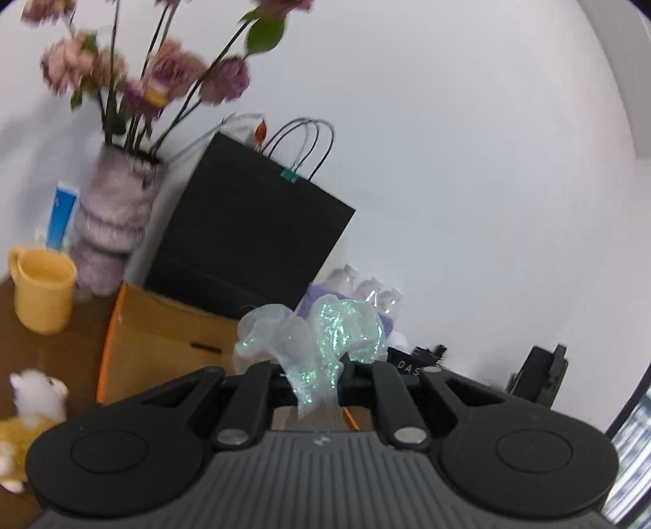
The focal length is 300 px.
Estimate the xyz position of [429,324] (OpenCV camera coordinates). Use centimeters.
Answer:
(30.3, 14.4, 82.4)

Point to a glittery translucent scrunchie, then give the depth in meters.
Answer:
[313,338], 0.117 meters

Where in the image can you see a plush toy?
(29, 407)

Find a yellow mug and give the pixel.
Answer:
(43, 289)

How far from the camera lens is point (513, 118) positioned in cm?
64.3

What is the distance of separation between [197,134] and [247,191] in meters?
0.17

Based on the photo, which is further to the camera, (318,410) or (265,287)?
(265,287)

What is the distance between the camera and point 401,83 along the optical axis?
0.53 meters

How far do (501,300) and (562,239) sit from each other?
409 millimetres

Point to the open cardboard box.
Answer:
[163, 338]

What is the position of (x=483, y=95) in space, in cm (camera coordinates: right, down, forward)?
(40.5, -44.9, 59.1)

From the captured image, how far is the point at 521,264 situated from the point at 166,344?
1034mm

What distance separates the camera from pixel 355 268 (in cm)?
62.8

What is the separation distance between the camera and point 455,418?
0.207ft

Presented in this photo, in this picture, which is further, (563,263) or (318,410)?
(563,263)

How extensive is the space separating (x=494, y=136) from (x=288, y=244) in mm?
620

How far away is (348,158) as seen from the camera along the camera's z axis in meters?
0.57

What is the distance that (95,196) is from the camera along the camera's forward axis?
339 millimetres

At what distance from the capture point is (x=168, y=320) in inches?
16.57

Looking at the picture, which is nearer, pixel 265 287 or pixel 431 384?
pixel 431 384

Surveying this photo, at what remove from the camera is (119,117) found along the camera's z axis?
30.8 centimetres
